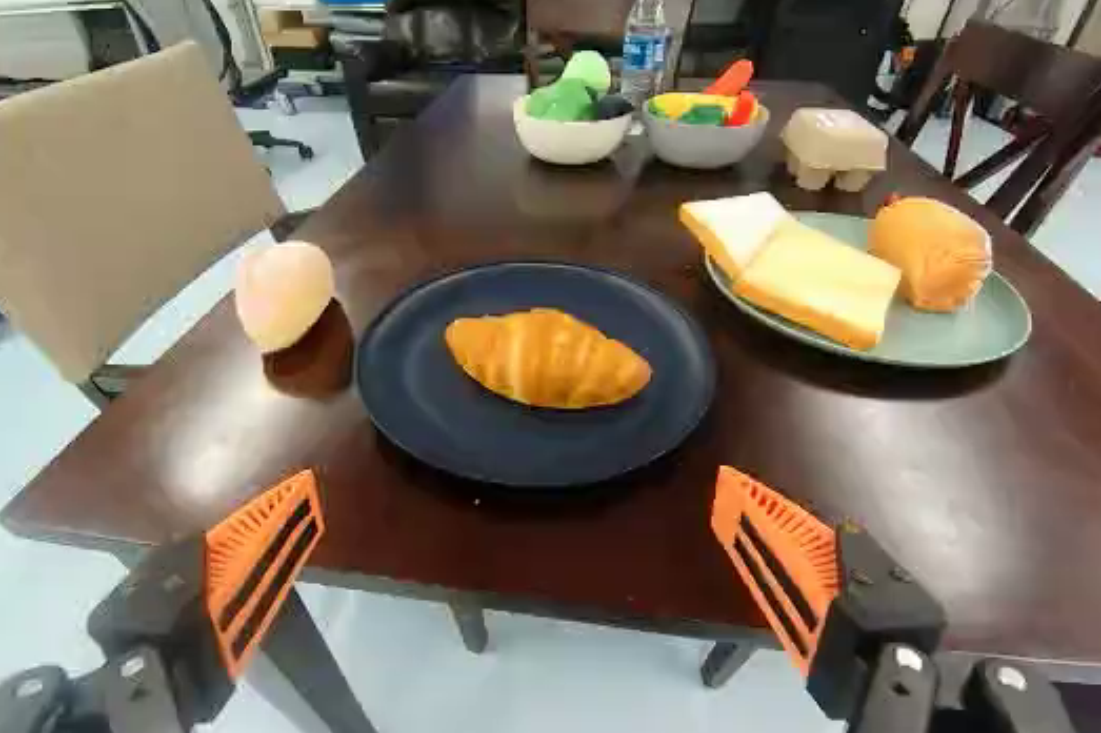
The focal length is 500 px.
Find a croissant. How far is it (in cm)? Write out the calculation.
Location: (552, 363)
Endpoints: (453, 358), (641, 358)
Span in pixels = 641 - 453 = 188 px
Real span ≈ 12.7 cm
Distance = focal length × real span / span in pixels = 500 × 12.7 / 188 = 33.8 cm
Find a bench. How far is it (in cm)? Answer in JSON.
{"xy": [171, 443], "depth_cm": 31.9}
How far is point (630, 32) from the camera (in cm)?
70.1
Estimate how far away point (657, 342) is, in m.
0.383
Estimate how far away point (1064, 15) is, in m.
3.018
